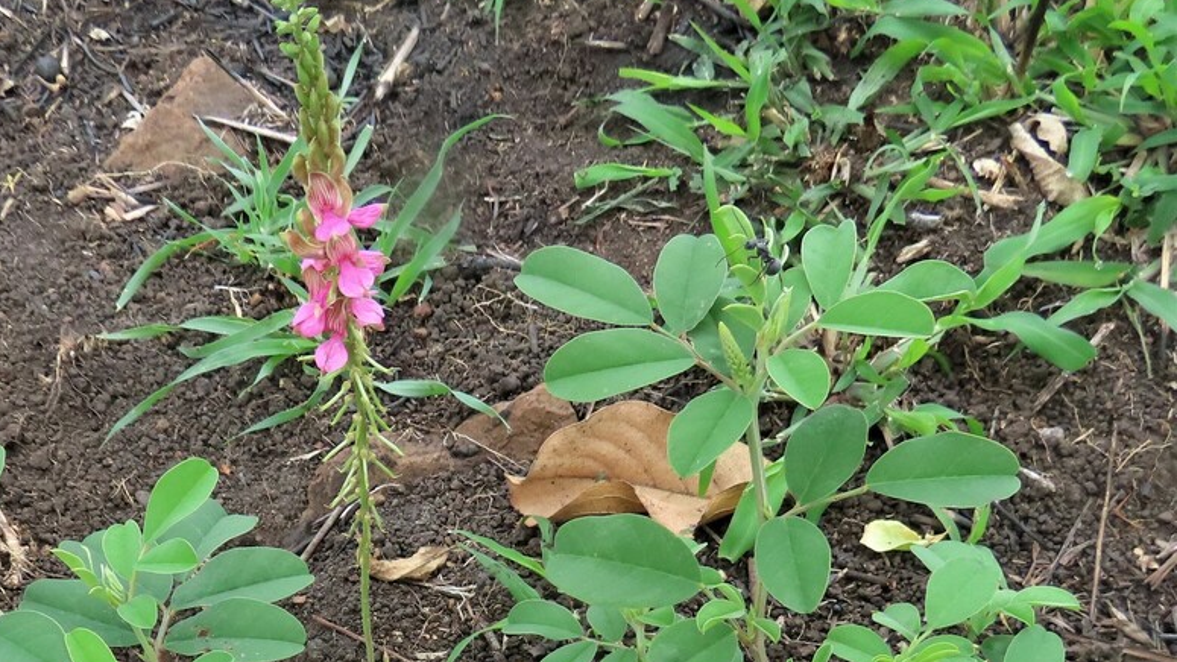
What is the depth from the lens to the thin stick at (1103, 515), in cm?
45.3
